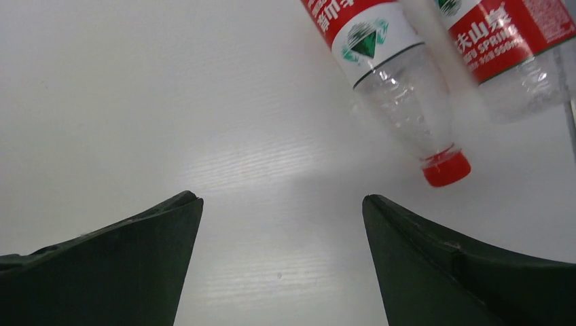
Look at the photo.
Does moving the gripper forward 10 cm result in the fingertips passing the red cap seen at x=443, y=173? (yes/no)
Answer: yes
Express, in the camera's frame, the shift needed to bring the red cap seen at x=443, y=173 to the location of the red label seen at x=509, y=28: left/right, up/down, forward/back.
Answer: right by 3.0 cm, up by 9.7 cm, back by 2.7 cm
